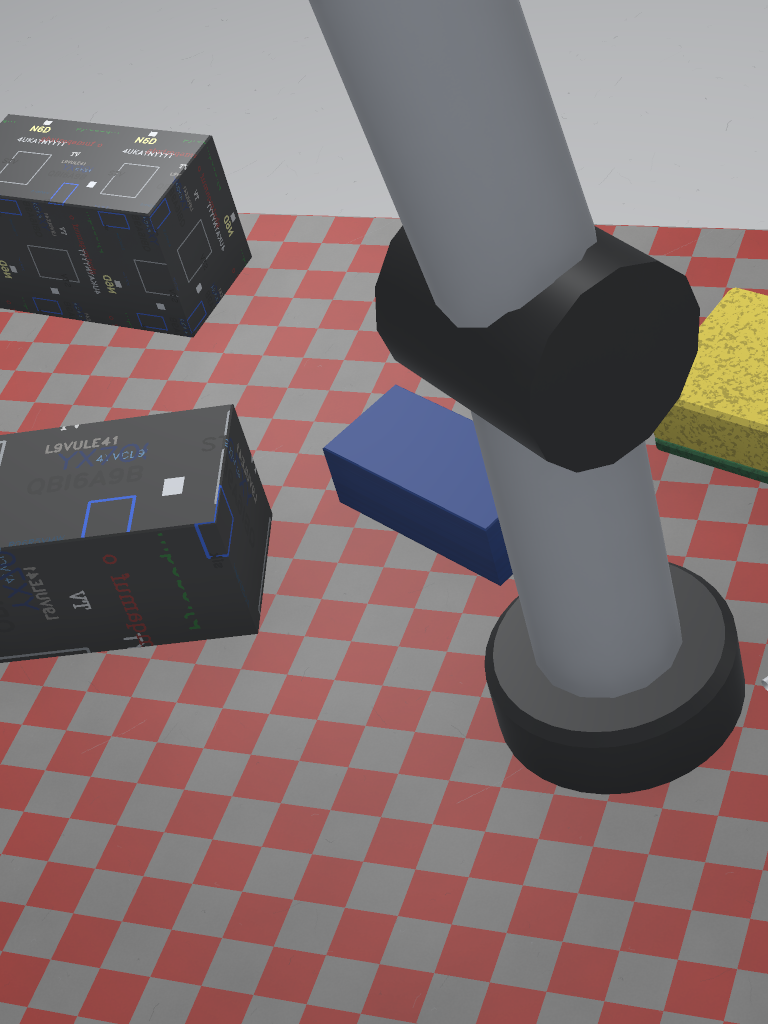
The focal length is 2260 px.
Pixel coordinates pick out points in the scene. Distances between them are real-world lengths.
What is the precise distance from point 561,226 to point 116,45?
1949 millimetres

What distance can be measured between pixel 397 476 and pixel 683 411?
12.0 centimetres

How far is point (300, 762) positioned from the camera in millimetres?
875

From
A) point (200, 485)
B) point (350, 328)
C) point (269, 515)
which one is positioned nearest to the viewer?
point (200, 485)

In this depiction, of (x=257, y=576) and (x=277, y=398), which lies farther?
(x=277, y=398)

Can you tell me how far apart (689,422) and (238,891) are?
26.8 cm

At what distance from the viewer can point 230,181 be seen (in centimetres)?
230.4

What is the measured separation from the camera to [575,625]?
0.794m

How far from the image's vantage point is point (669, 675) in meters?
0.820

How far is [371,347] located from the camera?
3.429ft

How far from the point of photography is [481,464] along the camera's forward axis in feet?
3.030

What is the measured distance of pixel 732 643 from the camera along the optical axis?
2.714ft

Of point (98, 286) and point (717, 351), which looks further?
point (98, 286)

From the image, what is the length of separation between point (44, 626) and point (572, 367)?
0.324 meters

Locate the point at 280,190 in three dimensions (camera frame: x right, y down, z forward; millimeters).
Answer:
(-104, -323, 2273)

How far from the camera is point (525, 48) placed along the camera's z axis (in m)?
0.641

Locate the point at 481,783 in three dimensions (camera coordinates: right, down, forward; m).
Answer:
(0.037, 0.102, 0.849)
